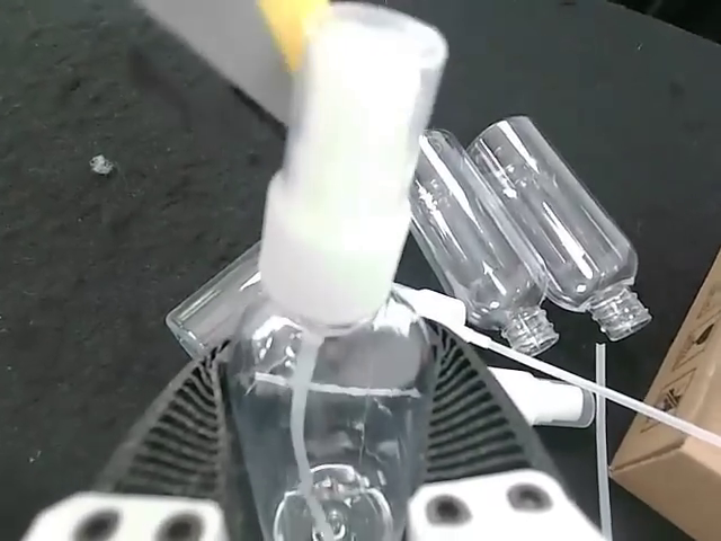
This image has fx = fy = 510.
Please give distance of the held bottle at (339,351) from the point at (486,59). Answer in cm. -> It's about 28.8 cm.
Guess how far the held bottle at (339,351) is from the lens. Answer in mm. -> It's 105 mm away.
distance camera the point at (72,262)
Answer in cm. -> I'd say 24.4 cm.
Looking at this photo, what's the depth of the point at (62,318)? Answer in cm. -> About 22.9 cm.
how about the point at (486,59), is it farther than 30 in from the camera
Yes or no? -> no
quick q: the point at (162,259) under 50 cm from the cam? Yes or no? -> yes
